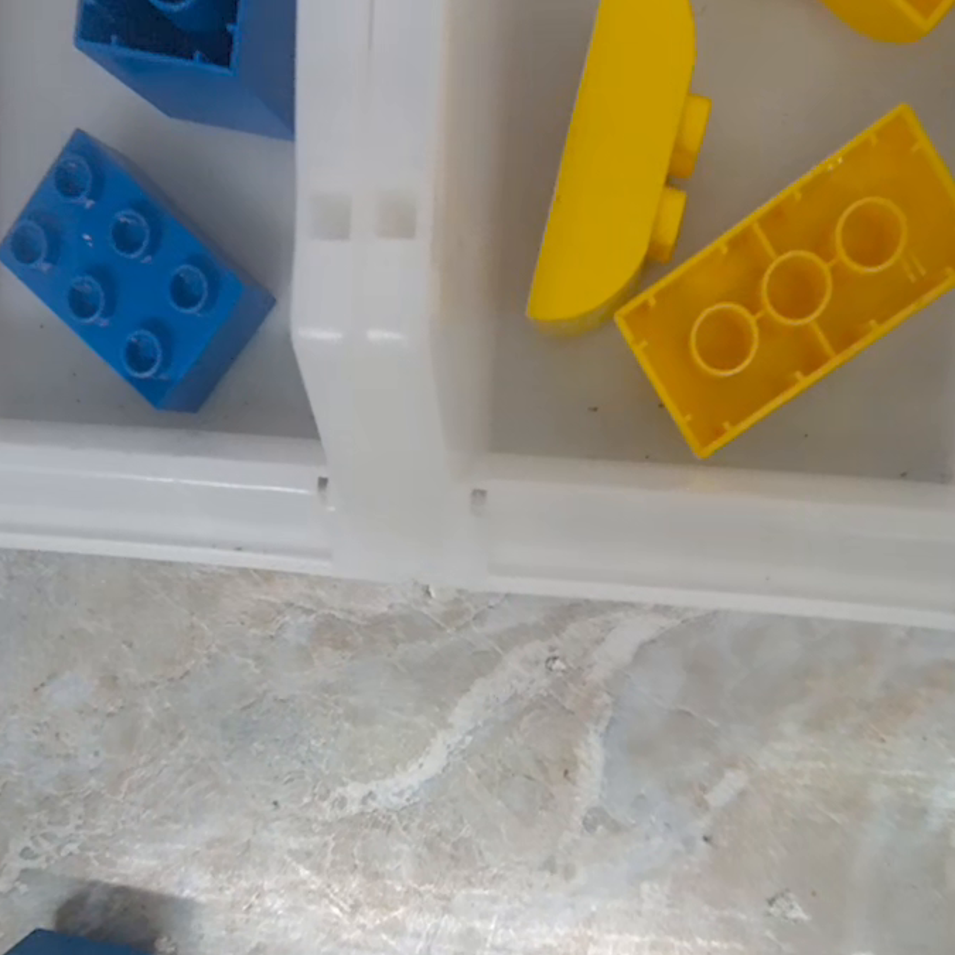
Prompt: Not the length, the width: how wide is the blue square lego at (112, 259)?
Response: 3.1 cm

